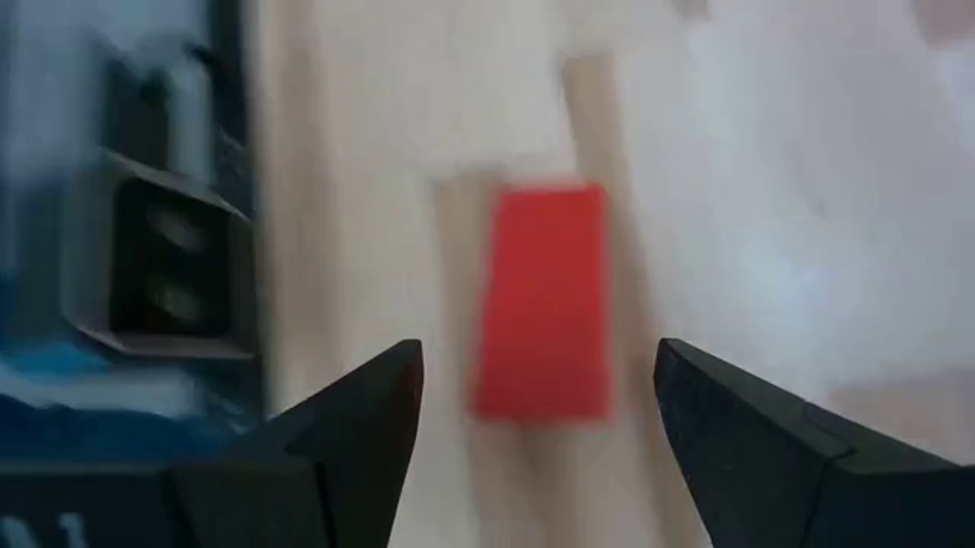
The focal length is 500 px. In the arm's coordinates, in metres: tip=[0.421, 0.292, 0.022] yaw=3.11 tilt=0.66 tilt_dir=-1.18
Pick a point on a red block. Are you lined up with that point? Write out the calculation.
Red block: pixel (543, 297)
Going straight down, the gripper lands at: (561, 367)
Error right in the image ≈ -0.002 m
Error up in the image ≈ 0.016 m
Image right, in the arm's axes = (cos(yaw), sin(yaw)) = (cos(3.11), sin(3.11)) = (-1.000, 0.032)
Image up, in the arm's axes = (-sin(yaw), cos(yaw)) = (-0.032, -1.000)
Move = error right × image right + error up × image up = -0.002 × (-1.000, 0.032) + 0.016 × (-0.032, -1.000) = (0.001, -0.016) m
New position = tip + move = (0.421, 0.292) + (0.001, -0.016) = (0.422, 0.276) m
Length of the move = √(0.001² + (-0.016)²) = 0.016 m
Lined up (within 0.02 m)? 0.016 < 0.02, so yes
